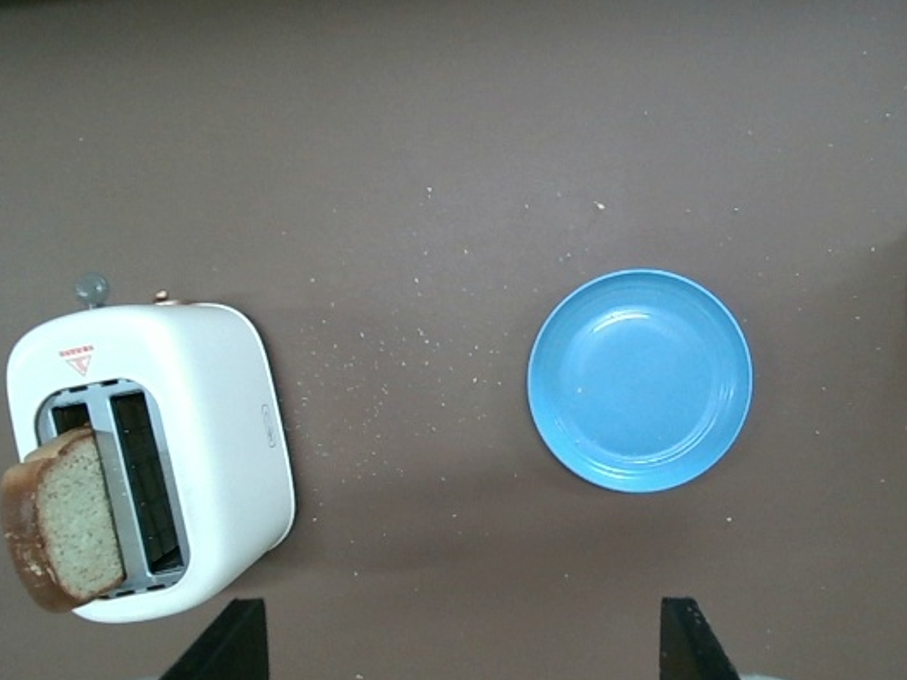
Prompt: What's the camera's distance to the bread at (57, 508)? I need it in inches. Roughly is fine.
Response: 16

Prompt: What's the camera's distance to the blue plate? I need it in inches. Roughly is fine.
Response: 24

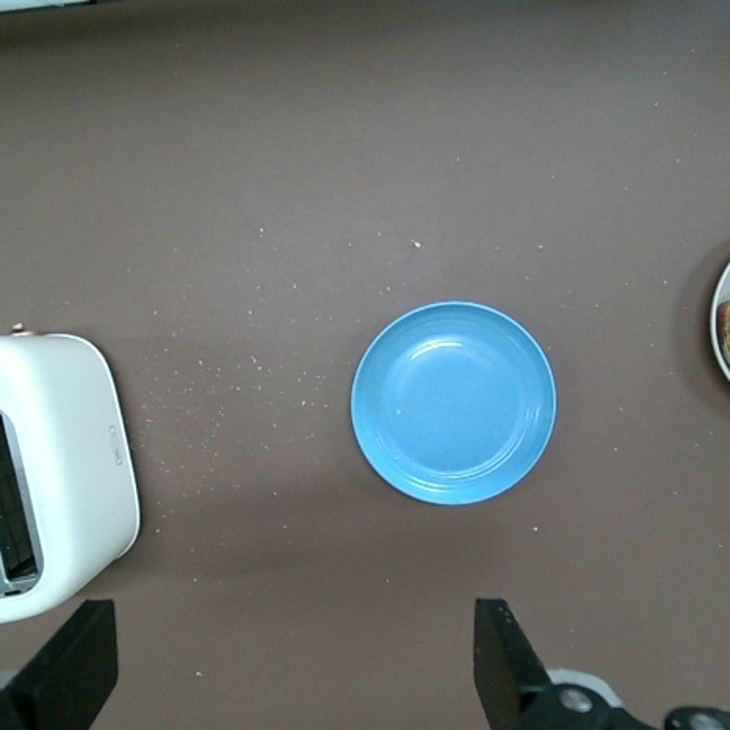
Prompt: What's the camera's distance to the blue plate? I need it in inches. Roughly is fine.
Response: 24

Prompt: What's the camera's distance to the toaster? I need it in inches. Roughly is fine.
Response: 18

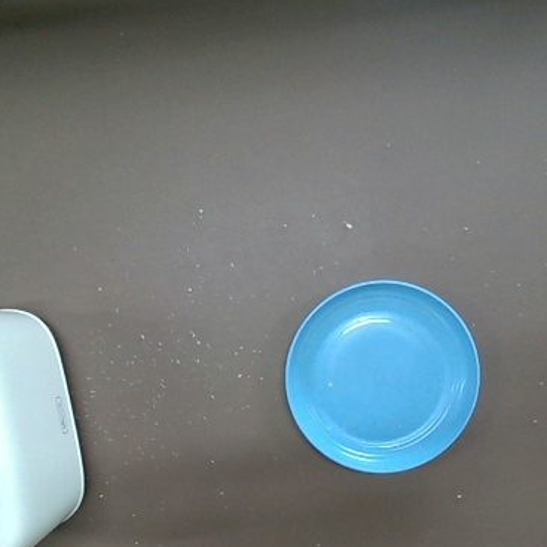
Prompt: What's the camera's distance to the blue plate? I need it in inches. Roughly is fine.
Response: 24

